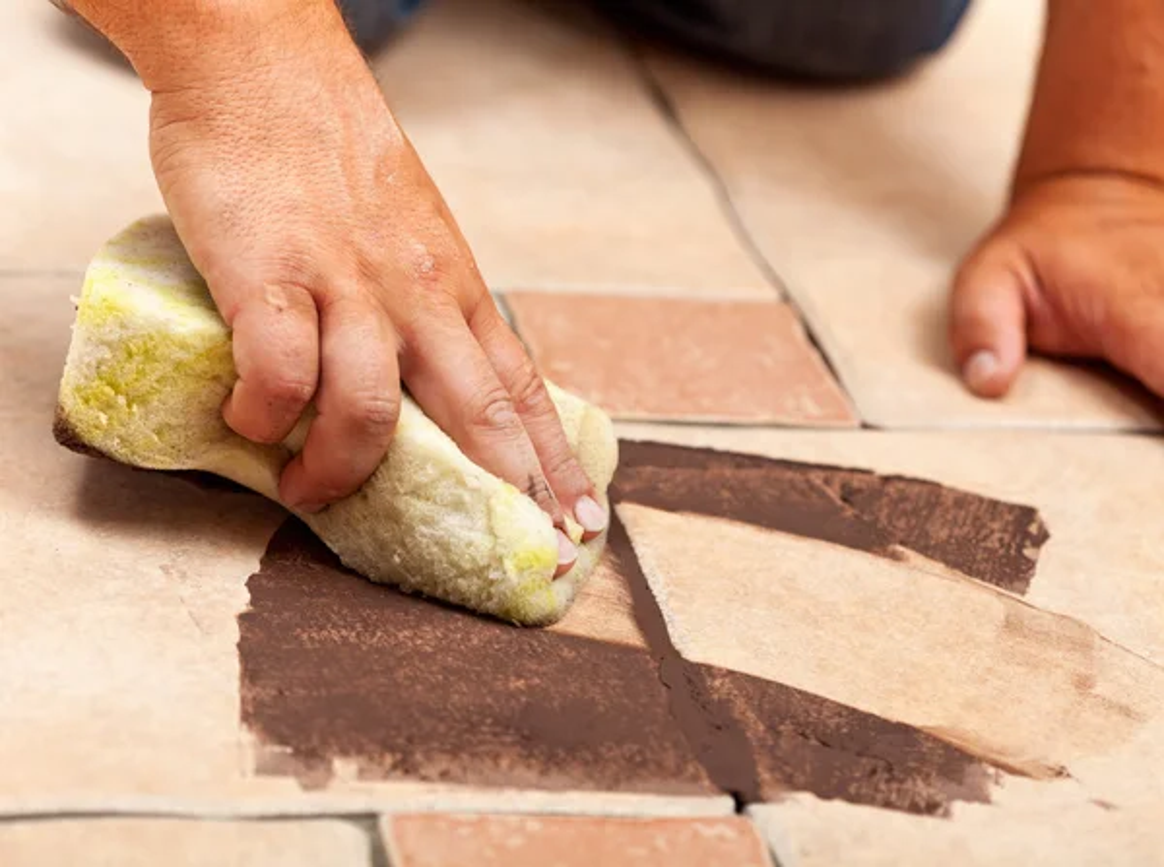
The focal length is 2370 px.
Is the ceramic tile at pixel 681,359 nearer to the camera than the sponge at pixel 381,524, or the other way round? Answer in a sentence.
Between the sponge at pixel 381,524 and the ceramic tile at pixel 681,359, the one that comes first in depth is the sponge.
